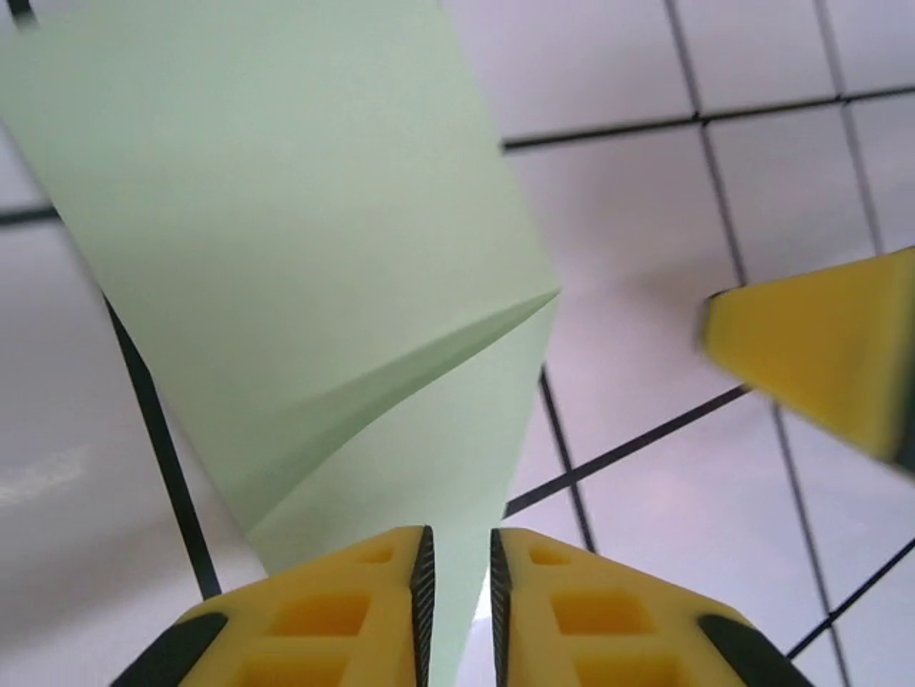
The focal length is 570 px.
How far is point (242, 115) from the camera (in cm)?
13.4
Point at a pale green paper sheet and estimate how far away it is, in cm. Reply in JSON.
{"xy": [280, 186], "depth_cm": 13.7}
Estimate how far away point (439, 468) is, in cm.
15.0
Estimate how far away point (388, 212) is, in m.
0.149
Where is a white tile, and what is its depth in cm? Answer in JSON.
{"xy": [561, 65], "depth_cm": 18.0}
